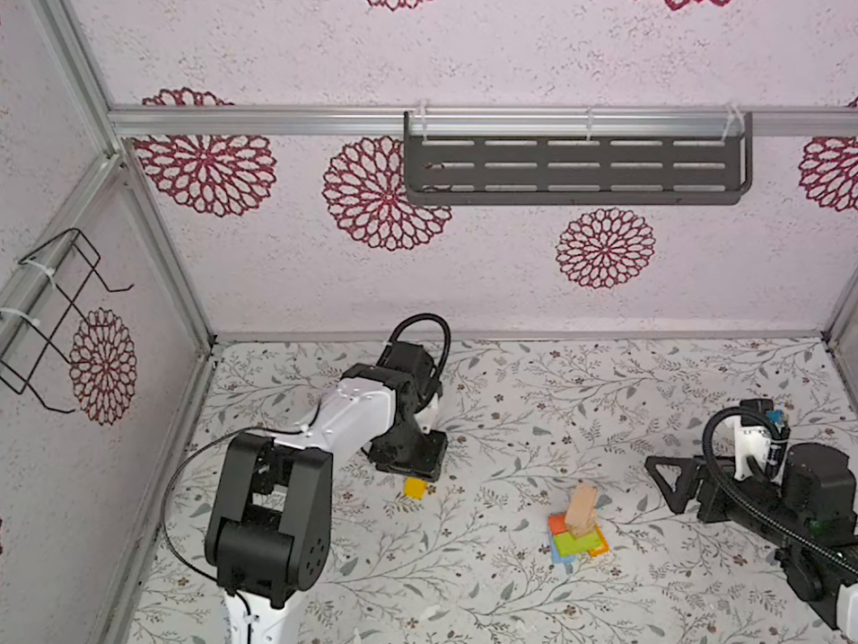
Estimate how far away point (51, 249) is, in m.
0.822
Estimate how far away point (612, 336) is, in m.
1.271
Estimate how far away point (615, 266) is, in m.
1.187
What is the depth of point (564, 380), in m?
1.178
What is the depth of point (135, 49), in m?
0.884
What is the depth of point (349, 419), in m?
0.671
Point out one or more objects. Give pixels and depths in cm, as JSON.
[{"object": "natural wood long block", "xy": [581, 515], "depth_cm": 89.0}, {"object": "green wood block", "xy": [568, 545], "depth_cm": 94.7}]
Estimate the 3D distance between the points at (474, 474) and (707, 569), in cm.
37.1
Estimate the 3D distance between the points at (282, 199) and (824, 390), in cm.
96.7
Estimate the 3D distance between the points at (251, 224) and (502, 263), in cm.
42.0
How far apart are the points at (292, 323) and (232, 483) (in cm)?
72.4
